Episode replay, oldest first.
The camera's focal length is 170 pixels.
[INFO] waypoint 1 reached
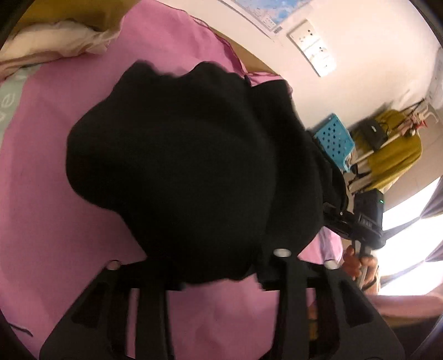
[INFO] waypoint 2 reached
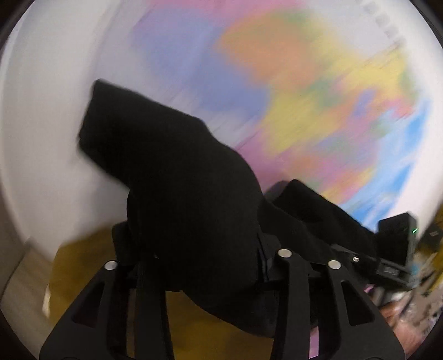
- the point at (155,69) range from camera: 22.2 cm
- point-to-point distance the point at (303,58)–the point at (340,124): 14.0 cm
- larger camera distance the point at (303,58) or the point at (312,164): the point at (312,164)
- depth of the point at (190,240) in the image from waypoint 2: 8.7 cm
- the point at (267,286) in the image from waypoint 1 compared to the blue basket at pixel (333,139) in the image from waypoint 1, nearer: the point at (267,286) in the image from waypoint 1
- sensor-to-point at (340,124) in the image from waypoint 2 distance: 25.1 cm
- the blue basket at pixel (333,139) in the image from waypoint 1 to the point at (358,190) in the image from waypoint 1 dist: 43.6 cm
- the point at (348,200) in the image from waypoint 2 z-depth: 34.0 cm
